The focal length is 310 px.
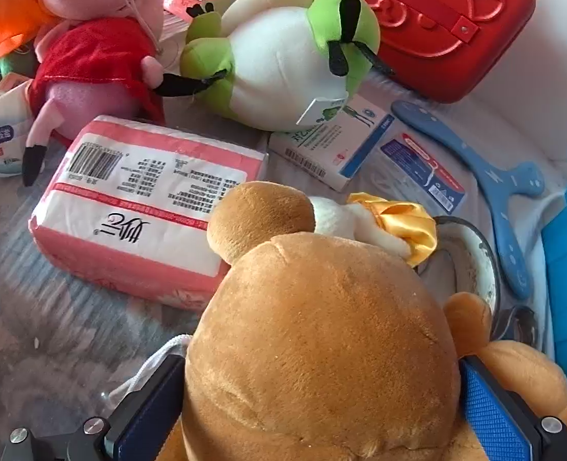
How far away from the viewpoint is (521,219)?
11.80 inches

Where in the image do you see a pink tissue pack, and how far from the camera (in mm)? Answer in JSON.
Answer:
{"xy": [145, 208], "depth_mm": 142}

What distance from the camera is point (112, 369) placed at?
0.14 metres

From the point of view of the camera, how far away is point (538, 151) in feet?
1.47

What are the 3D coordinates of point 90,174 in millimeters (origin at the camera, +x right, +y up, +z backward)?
(-102, 32, -142)

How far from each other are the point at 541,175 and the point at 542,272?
0.644 ft

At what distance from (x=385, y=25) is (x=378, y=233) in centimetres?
29.0

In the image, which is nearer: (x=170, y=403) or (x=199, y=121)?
(x=170, y=403)

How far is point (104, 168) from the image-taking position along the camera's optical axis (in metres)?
0.15

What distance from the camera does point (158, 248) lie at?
0.14 metres

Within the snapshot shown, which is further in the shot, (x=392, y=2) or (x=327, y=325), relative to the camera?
(x=392, y=2)

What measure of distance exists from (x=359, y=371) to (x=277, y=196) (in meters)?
0.07

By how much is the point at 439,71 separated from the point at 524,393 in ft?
1.19

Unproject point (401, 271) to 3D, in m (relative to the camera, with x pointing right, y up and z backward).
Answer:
(0.039, -0.013, -0.097)

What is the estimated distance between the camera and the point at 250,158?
0.569 ft

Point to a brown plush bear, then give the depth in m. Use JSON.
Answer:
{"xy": [320, 377], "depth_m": 0.076}

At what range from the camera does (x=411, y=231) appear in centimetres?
17.5

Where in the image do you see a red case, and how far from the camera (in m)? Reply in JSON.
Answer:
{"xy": [422, 4], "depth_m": 0.265}

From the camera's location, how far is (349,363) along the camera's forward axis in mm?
77

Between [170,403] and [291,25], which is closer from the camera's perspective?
[170,403]
